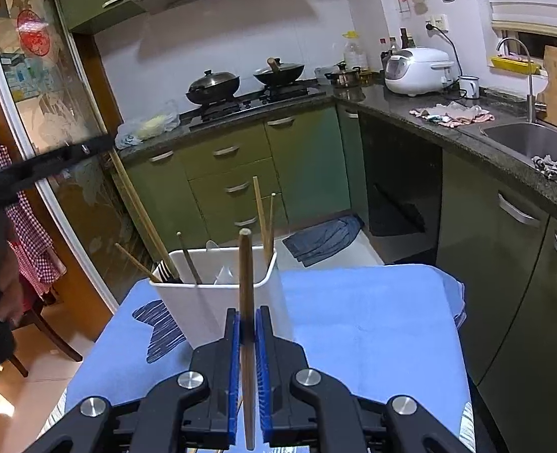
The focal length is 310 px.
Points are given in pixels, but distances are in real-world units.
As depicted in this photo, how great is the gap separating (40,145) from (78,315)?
87.5 centimetres

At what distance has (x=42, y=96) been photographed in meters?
0.99

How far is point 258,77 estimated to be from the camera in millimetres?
1668

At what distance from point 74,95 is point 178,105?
29.15 inches

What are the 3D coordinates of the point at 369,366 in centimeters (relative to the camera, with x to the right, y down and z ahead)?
(11.9, 17.3, 35.2)

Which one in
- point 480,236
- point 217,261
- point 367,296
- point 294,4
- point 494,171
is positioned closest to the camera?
point 217,261

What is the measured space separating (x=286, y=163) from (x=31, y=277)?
4.579 feet

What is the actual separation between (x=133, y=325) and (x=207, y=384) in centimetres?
51.0

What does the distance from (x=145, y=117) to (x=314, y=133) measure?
1.04 metres

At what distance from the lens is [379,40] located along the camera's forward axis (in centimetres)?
161.1

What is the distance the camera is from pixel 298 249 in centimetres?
180.9

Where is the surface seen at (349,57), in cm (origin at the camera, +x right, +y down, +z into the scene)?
(50.7, -114.6, 185.7)

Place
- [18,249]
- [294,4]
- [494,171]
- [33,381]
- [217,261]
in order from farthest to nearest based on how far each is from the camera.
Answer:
[294,4] > [33,381] > [18,249] > [494,171] > [217,261]

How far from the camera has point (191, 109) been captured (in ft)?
6.34

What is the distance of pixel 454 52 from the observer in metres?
1.14

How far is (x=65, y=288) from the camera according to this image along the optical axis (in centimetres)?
119.8

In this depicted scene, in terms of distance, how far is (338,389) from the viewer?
0.07m

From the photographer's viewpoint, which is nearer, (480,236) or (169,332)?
(169,332)

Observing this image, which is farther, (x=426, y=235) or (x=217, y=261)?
(x=426, y=235)

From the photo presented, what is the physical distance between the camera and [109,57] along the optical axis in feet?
5.37

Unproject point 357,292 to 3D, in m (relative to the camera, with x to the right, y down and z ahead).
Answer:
(0.124, 0.100, 0.465)

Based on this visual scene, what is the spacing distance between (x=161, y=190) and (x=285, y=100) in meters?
0.83

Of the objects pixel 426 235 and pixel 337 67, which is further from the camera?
pixel 337 67
